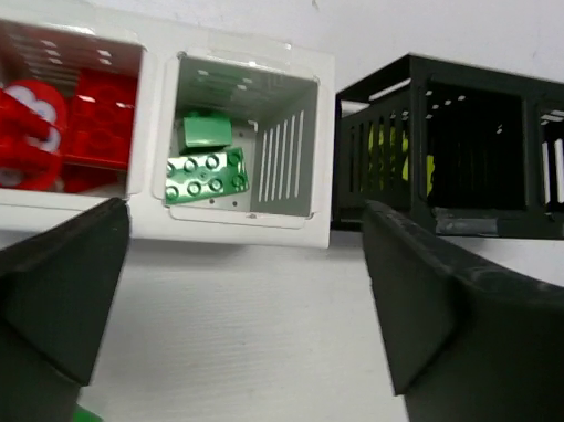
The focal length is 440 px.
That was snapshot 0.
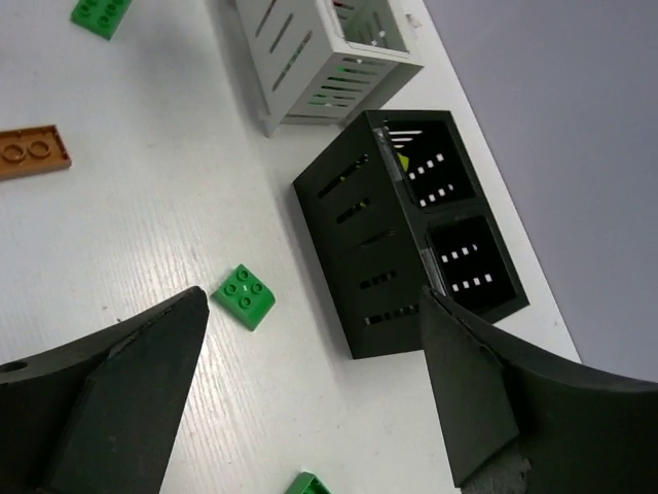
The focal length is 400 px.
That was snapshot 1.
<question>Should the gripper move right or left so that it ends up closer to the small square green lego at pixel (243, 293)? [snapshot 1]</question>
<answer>left</answer>
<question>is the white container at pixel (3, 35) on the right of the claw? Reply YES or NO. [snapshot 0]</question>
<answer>NO</answer>
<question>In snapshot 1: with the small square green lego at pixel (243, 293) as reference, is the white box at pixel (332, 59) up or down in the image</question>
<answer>up</answer>
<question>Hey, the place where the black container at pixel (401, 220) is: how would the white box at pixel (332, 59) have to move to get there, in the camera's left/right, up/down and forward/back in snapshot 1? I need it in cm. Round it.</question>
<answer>5 right, 13 down, 2 back</answer>
